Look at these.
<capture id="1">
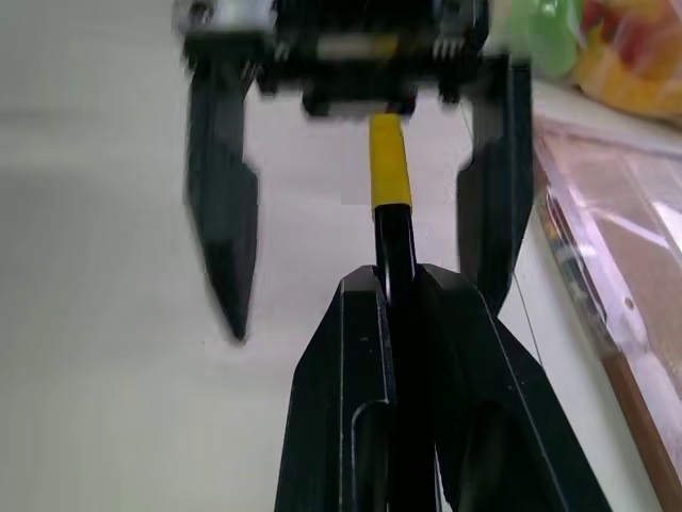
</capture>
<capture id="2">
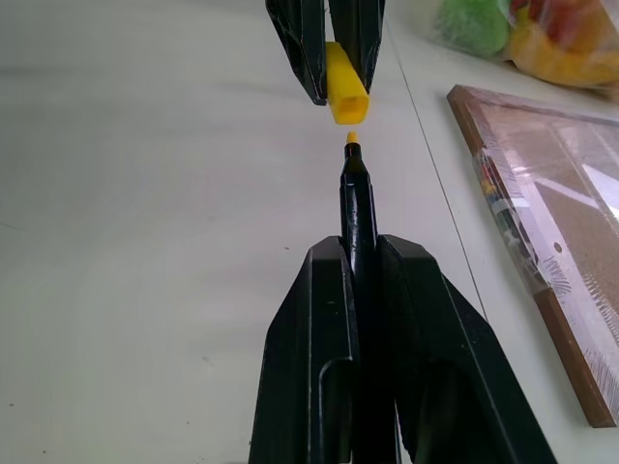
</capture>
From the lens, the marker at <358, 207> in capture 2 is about 10 cm away.
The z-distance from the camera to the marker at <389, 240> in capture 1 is 10 cm.
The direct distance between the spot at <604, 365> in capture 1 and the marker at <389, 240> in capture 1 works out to 26 cm.
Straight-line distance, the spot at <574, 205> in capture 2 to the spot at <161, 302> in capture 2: 38 cm.
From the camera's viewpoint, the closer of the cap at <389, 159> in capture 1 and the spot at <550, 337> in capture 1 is the cap at <389, 159> in capture 1.
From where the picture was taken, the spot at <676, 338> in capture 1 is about 31 cm away.
